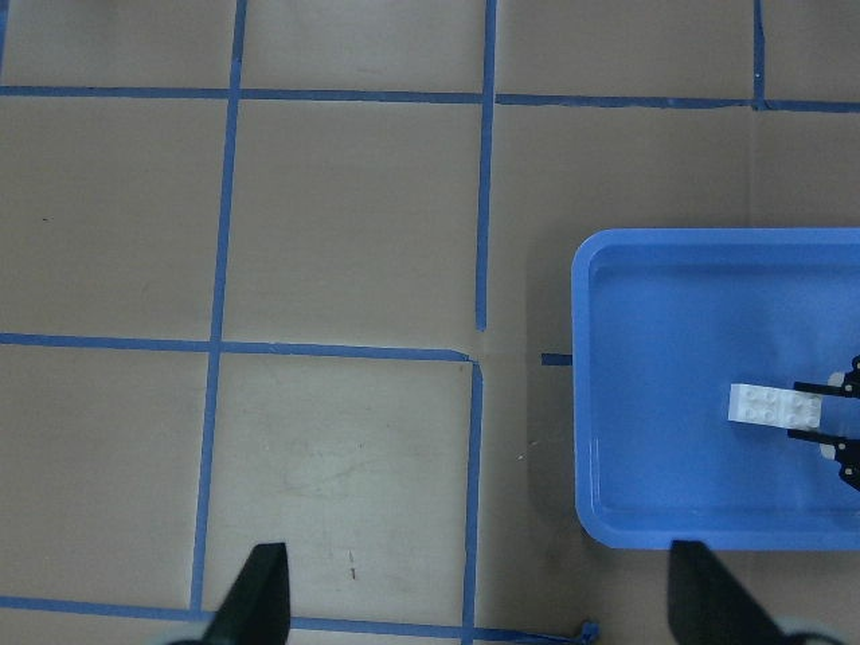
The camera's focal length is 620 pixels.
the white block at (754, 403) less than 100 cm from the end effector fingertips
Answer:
Yes
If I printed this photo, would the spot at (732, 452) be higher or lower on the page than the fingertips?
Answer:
Higher.
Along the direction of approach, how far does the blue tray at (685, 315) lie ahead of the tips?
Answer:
0.392 m.
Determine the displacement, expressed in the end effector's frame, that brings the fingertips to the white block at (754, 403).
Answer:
Right by 0.257 m, down by 0.047 m, forward by 0.358 m.
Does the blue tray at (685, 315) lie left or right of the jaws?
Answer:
right
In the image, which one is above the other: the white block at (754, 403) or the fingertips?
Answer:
The white block at (754, 403).
